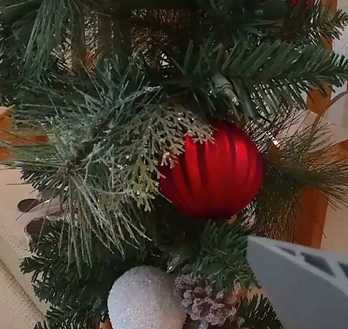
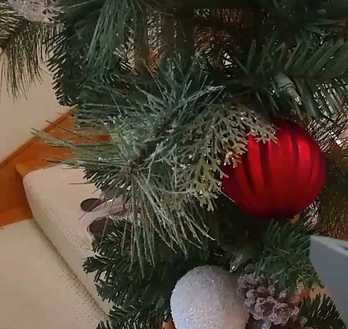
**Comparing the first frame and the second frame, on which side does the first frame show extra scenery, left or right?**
Right

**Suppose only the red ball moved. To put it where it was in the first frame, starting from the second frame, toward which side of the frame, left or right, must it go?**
Left

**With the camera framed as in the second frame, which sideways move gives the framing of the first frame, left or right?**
Right

